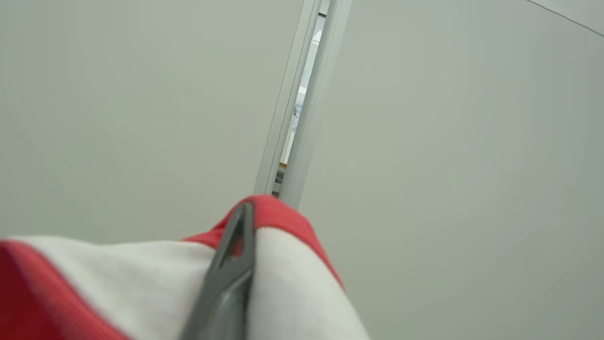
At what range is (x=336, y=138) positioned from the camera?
61.1 cm

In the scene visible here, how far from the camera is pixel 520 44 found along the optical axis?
72.3cm

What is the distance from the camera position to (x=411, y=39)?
2.140 ft

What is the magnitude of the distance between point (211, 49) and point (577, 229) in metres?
0.80

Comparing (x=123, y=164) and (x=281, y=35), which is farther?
(x=281, y=35)

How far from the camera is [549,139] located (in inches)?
29.17

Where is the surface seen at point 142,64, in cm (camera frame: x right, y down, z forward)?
(-24.0, -15.9, 52.2)

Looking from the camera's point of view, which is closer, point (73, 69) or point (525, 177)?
point (73, 69)

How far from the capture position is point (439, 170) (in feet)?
2.19

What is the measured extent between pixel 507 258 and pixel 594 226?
0.752ft

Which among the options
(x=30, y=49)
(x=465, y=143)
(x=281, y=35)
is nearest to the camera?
(x=30, y=49)

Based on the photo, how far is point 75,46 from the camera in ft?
1.61

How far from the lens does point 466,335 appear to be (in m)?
0.69

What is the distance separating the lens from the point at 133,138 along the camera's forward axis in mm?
513

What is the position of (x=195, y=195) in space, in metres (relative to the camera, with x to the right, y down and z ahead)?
(-0.168, 0.039, 0.540)

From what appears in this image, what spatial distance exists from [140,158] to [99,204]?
91 millimetres

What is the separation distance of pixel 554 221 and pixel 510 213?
0.11m

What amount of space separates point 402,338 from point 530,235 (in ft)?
1.08

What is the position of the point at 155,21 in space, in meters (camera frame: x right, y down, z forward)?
(-0.223, -0.225, 0.531)

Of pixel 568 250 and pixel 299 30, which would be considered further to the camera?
pixel 568 250

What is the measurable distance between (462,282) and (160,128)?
1.982ft

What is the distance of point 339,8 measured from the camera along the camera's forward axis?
24.35 inches

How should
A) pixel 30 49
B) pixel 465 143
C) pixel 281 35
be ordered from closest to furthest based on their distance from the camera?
pixel 30 49
pixel 281 35
pixel 465 143
